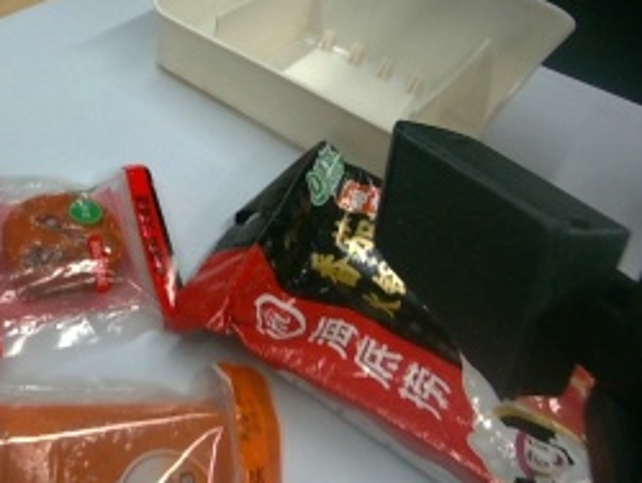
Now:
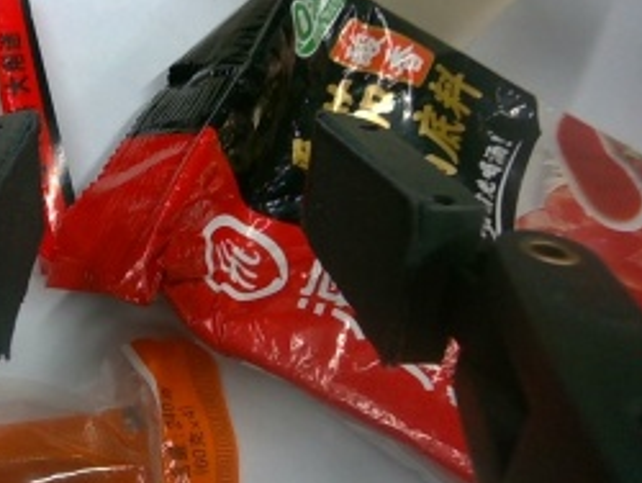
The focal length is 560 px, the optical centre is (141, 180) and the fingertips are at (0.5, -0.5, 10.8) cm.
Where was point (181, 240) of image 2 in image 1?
[242, 303]
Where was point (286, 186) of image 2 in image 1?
[306, 280]
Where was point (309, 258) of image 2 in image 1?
[317, 319]
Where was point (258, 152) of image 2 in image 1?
[288, 260]
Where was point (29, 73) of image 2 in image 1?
[154, 217]
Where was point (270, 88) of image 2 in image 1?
[296, 224]
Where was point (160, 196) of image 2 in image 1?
[230, 281]
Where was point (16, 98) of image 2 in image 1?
[148, 231]
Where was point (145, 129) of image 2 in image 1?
[221, 248]
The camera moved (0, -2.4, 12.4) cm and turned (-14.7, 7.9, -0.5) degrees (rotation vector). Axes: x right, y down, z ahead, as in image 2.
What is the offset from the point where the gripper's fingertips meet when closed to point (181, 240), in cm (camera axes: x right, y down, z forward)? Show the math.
Match in image 1: (242, 303)
Lens distortion: small
With the camera's turn undone = (242, 303) rotated by (14.7, -7.9, 0.5) degrees = (162, 157)
Disparity in y = 157 − 240 = -83 px
Pixels from centre = 157 − 180 = -23 px
Depth = (focal length × move down − pixels from centre × move ahead) / disparity = (560 × (-2.4) − (-23) × 12.4) / (-83) = (-1344 − (-285.2)) / (-83) = -1058.8 / (-83) = 12.8 cm
Right of the camera = (x − centre x) × depth / focal length = (181 − 141) × 12.8 / 560 = 0.9 cm
Down from the camera = (y − centre y) × depth / focal length = (240 − 180) × 12.8 / 560 = 1.4 cm
Offset = (right, down, depth) − fingertips = (0.9, 1.4, 12.8) − (0.5, -0.5, 10.8) = (0.4, 1.9, 2.0) cm
Between the fingers? no
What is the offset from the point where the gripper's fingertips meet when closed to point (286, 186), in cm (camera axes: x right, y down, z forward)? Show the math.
Match in image 1: (306, 280)
Lens distortion: small
With the camera's turn undone = (306, 280) rotated by (14.7, -7.9, 0.5) degrees = (223, 135)
Disparity in x = 223 − 286 = -63 px
Pixels from centre = 223 − 141 = 82 px
Depth = (focal length × move right − pixels from centre × move ahead) / disparity = (560 × 0 − 82 × 12.4) / (-63) = (0 − 1016.8) / (-63) = -1016.8 / (-63) = 16.1 cm
Right of the camera = (x − centre x) × depth / focal length = (286 − 141) × 16.1 / 560 = 4.2 cm
Down from the camera = (y − centre y) × depth / focal length = (186 − 180) × 16.1 / 560 = 0.2 cm
Offset = (right, down, depth) − fingertips = (4.2, 0.2, 16.1) − (0.5, -0.5, 10.8) = (3.7, 0.7, 5.3) cm
Between the fingers? no
